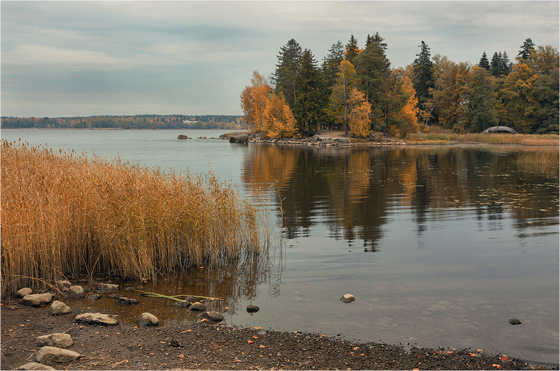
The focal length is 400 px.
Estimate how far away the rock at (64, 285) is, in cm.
812.5
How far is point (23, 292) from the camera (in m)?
7.625
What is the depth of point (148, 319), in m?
6.680
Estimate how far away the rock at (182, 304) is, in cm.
757.8
